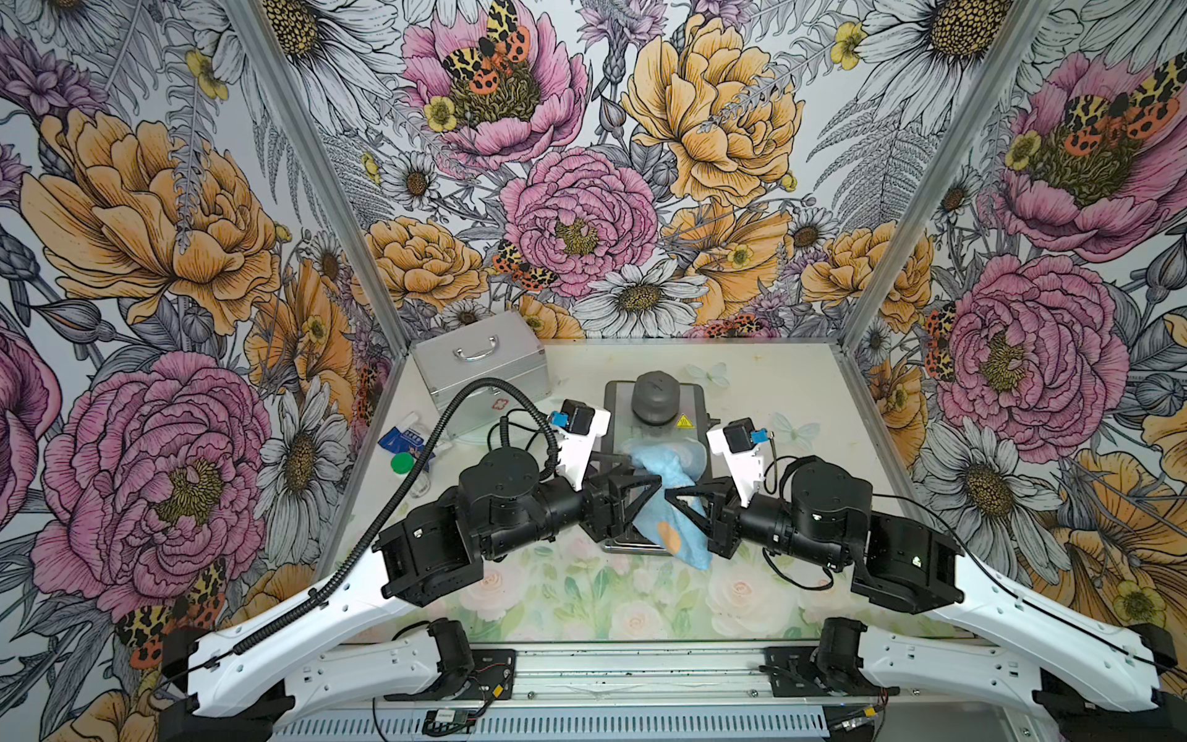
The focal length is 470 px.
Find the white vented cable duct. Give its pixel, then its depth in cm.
(400, 724), 71.4 cm
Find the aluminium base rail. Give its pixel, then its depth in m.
(604, 674), 0.769 m
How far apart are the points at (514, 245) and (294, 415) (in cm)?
55.3
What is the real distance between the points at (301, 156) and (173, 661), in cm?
82.1
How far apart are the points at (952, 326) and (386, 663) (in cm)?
109.6
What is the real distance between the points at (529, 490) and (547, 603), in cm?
50.1
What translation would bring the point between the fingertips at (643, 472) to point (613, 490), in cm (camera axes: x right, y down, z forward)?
-3.9, 0.4, -8.3
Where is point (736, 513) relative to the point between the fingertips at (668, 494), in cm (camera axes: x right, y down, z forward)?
6.2, 0.0, -9.0
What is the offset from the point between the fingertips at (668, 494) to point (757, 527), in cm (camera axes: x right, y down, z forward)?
8.7, 1.7, -8.5
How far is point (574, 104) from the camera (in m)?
0.842
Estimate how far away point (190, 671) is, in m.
0.404
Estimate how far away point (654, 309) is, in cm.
120.1
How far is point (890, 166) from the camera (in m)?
0.926
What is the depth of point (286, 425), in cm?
82.6
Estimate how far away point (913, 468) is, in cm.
103.0
